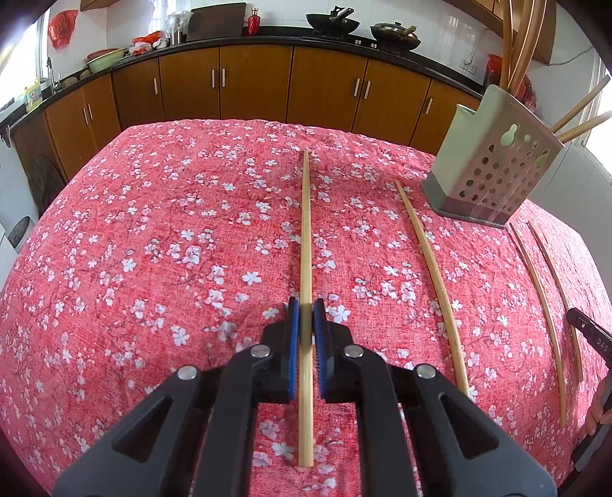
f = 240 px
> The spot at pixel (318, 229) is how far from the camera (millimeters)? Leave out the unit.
174
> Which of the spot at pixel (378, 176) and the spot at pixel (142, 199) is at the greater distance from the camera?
spot at pixel (378, 176)
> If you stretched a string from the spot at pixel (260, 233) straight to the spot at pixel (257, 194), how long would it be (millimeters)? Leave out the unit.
44
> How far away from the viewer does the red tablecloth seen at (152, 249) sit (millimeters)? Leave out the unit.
141
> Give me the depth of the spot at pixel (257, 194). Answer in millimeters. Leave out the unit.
190
